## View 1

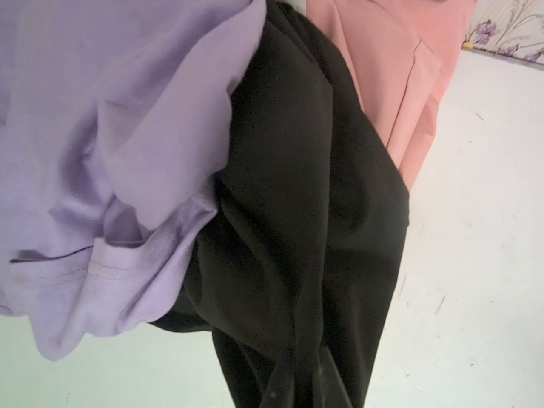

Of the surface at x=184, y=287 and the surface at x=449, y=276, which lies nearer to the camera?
the surface at x=184, y=287
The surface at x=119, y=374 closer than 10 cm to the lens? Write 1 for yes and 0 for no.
0
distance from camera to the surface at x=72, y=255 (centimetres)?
18.2 cm
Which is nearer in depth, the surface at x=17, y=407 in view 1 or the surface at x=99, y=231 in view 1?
the surface at x=99, y=231 in view 1
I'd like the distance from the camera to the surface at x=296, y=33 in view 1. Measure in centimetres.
18.1 cm
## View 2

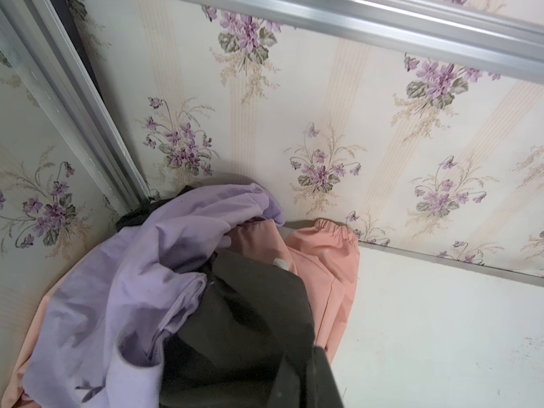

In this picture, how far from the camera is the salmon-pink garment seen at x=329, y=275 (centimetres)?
45.4 cm
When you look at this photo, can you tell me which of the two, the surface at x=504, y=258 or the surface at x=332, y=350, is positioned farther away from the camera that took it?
the surface at x=504, y=258
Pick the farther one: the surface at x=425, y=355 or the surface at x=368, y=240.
the surface at x=368, y=240
